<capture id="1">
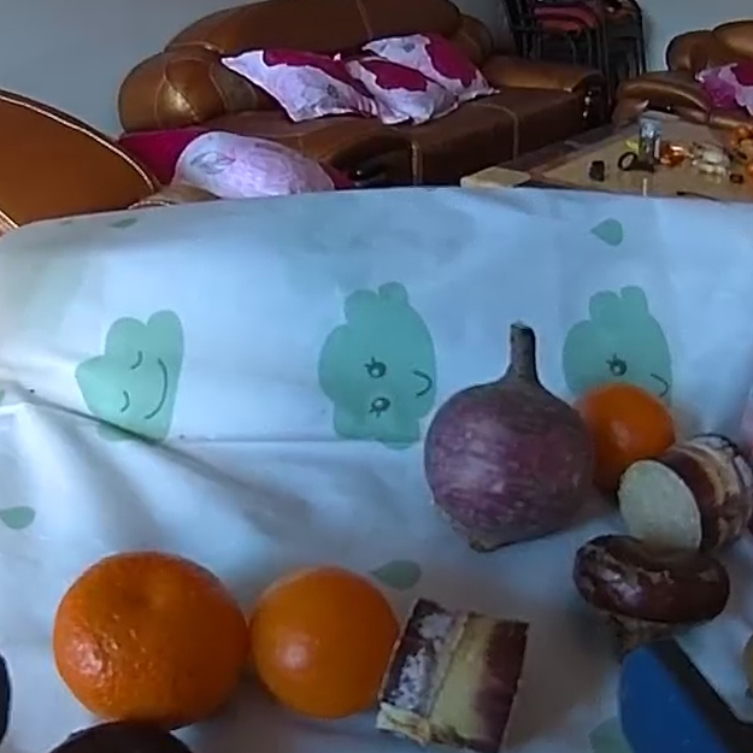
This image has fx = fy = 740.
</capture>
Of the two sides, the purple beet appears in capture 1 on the right.
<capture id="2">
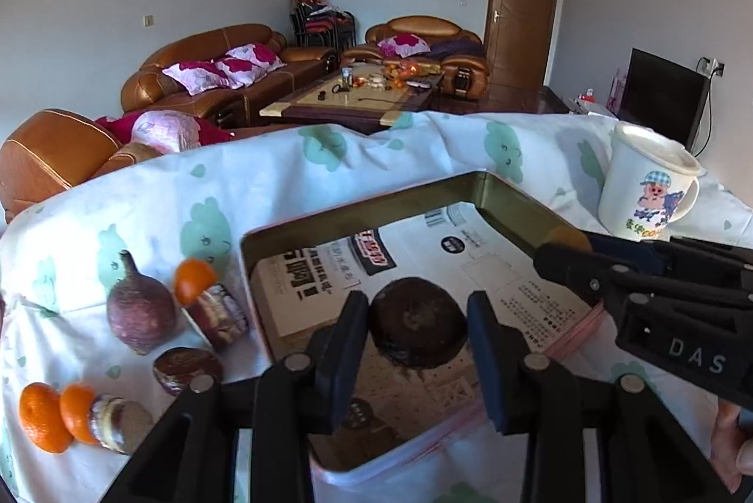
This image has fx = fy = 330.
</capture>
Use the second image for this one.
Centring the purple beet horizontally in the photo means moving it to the right.
